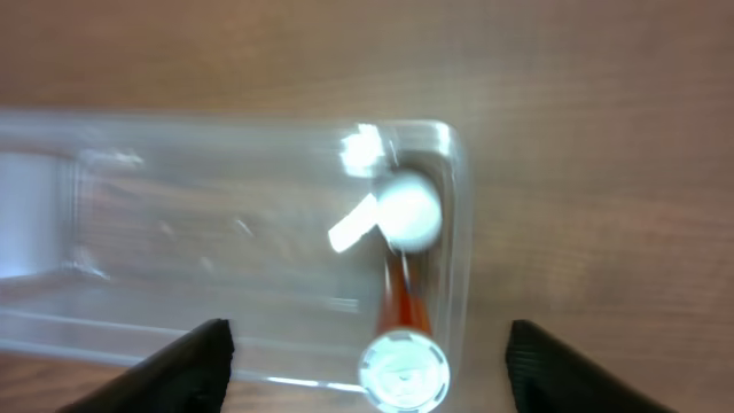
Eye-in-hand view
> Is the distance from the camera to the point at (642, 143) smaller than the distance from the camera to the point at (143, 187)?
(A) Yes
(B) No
A
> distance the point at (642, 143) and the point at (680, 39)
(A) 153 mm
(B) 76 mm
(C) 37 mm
B
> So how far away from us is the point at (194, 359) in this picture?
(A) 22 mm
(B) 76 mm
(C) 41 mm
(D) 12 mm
B
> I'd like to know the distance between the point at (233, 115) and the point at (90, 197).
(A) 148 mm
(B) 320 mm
A
